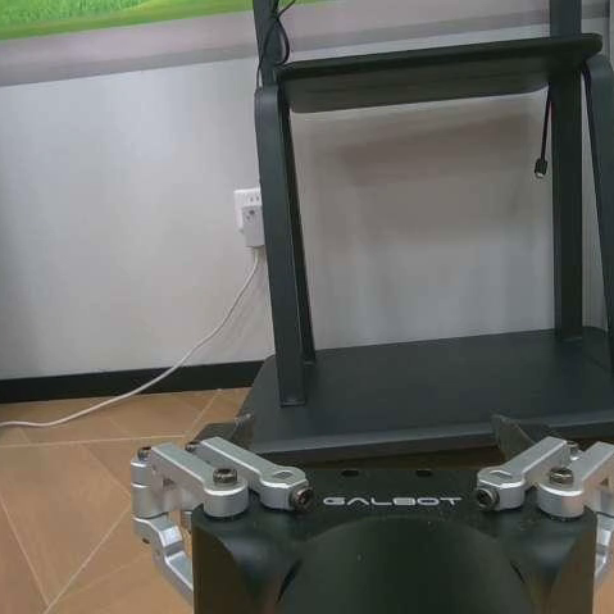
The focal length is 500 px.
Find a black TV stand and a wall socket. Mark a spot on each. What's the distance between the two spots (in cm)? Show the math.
Black TV stand: at (585, 382), depth ≈ 77.3 cm
Wall socket: at (246, 198), depth ≈ 105.6 cm
Offset in the image plane ≈ 67.6 cm
Depth offset = 105.6 - 77.3 = 28.3 cm
Total distance = sqrt(offset in the image plane^2 + depth offset^2) = sqrt(67.6^2 + 28.3^2) = 73.3 cm
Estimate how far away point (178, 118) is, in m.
1.033
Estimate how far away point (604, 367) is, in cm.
82.3
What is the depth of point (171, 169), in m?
1.056
